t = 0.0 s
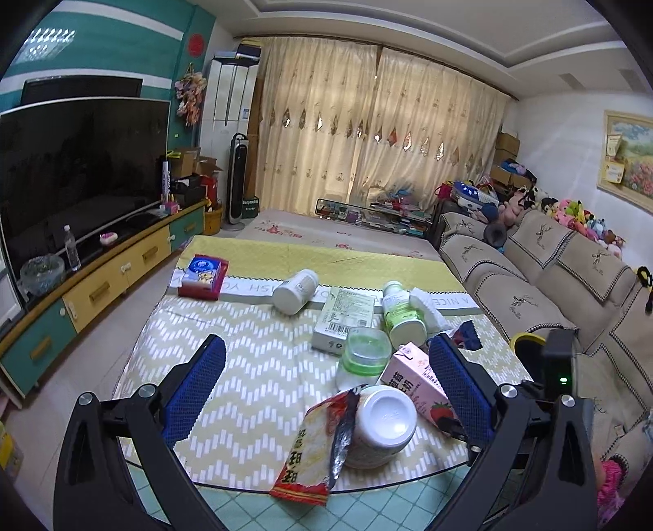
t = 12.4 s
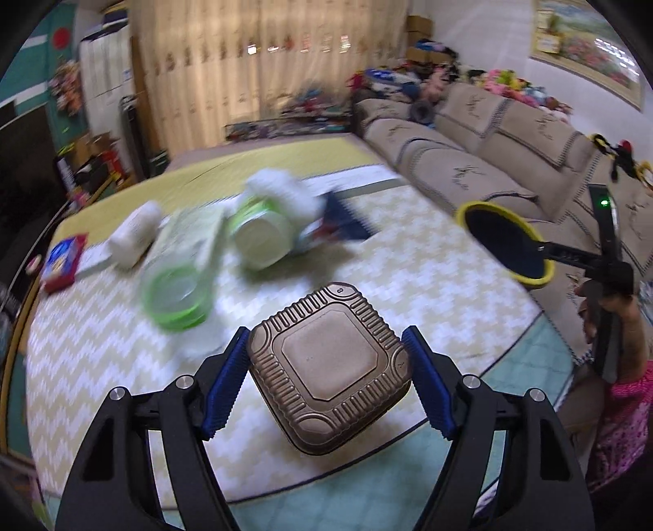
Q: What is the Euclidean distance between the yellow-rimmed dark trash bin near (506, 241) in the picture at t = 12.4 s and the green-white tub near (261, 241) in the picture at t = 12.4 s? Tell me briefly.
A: Close to 56cm.
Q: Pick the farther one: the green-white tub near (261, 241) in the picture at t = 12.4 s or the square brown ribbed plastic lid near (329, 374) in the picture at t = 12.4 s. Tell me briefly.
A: The green-white tub is the more distant one.
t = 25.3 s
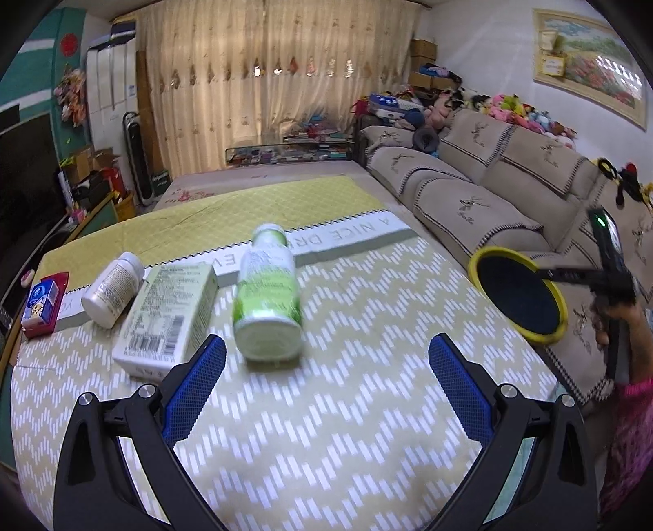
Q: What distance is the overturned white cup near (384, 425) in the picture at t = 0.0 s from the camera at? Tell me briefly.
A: Roughly 18cm from the viewpoint.
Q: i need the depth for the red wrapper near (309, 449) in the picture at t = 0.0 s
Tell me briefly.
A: Around 18cm.
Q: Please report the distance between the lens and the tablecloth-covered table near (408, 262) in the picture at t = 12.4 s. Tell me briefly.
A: Depth: 26cm.
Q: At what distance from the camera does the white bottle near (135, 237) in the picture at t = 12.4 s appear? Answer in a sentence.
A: The camera is 22cm from the white bottle near (135, 237) in the picture at t = 12.4 s.
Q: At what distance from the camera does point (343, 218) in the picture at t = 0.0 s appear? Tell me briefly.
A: Maybe 267cm.
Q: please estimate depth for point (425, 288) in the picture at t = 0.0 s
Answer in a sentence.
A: The camera is 51cm from point (425, 288) in the picture at t = 0.0 s.
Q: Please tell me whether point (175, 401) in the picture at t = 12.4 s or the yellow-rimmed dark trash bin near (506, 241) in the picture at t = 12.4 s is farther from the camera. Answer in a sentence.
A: The yellow-rimmed dark trash bin near (506, 241) in the picture at t = 12.4 s is the more distant one.
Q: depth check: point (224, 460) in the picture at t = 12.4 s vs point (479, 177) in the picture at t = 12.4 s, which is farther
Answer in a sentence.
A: My answer is point (479, 177) in the picture at t = 12.4 s.
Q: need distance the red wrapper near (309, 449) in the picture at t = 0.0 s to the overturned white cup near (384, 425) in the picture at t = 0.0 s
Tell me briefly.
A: Roughly 7cm in a straight line.
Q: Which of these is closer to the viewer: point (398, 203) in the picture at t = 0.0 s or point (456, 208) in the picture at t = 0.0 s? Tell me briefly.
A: Closer: point (456, 208) in the picture at t = 0.0 s
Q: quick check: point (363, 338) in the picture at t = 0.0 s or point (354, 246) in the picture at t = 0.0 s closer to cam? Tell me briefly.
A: Point (363, 338) in the picture at t = 0.0 s sits closer.
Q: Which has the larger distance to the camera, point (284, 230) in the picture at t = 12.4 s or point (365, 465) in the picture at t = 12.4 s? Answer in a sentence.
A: My answer is point (284, 230) in the picture at t = 12.4 s.
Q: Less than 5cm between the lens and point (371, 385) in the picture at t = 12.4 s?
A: Nope
